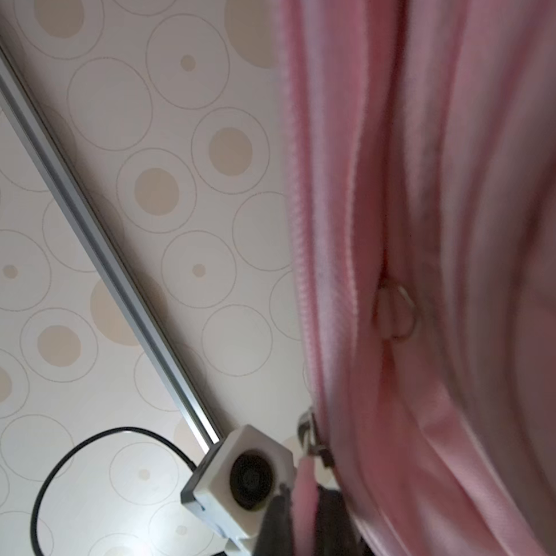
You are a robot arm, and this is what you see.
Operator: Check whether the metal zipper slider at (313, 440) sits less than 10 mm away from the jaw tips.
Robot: No.
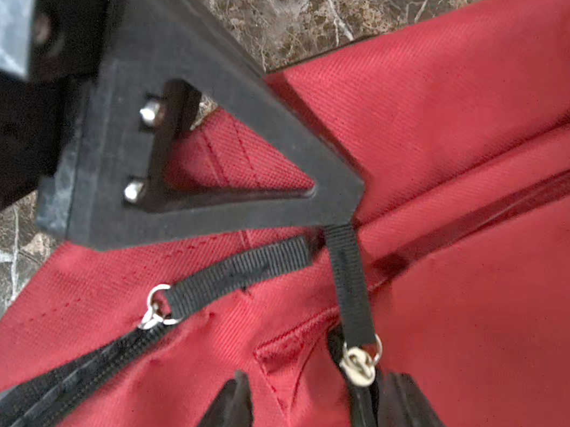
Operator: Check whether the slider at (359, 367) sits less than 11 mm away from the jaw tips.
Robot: No.
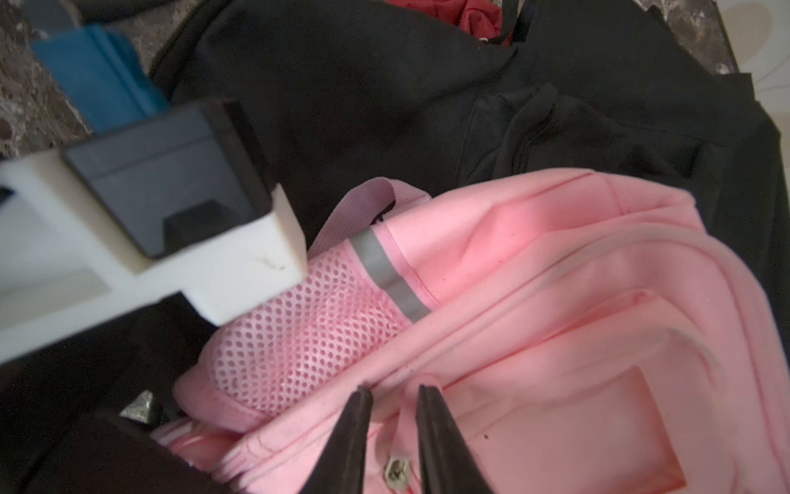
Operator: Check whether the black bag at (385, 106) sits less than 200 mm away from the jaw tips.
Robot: Yes.
